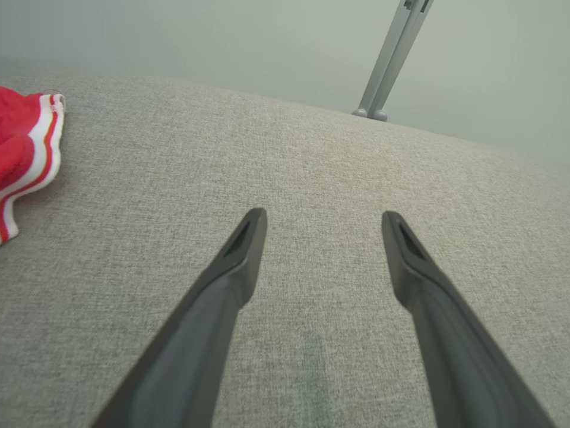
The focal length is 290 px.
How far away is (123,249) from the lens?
159 mm

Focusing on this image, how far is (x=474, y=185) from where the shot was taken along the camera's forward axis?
0.28 meters

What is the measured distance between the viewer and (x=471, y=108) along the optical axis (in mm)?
678

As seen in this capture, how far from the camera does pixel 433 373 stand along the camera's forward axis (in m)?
0.06

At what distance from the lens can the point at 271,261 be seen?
16.9 centimetres

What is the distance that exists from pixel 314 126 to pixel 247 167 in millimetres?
109

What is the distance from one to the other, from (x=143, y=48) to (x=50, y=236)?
527 mm

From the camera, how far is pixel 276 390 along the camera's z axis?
12.9cm

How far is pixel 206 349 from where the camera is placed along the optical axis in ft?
0.21

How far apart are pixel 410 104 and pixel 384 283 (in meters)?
0.63

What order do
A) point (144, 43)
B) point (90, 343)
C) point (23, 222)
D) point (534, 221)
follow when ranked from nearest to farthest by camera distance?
point (90, 343)
point (23, 222)
point (534, 221)
point (144, 43)

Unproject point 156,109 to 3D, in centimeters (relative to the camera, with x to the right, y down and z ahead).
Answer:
(-10.9, -9.0, 25.5)

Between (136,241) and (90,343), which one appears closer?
(90,343)

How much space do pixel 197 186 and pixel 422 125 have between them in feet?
2.28

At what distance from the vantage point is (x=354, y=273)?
0.17m

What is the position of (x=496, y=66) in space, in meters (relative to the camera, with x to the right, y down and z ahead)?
(0.493, -0.344, 0.604)

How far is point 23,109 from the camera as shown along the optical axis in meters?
0.21

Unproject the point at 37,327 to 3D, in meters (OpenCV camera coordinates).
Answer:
(-0.104, 0.048, 0.129)

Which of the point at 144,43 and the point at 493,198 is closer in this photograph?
the point at 493,198

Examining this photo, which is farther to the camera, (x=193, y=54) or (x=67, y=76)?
(x=193, y=54)

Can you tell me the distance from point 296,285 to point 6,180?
0.15m

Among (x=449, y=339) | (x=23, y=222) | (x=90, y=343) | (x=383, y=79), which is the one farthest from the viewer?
(x=383, y=79)

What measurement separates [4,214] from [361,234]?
7.85 inches
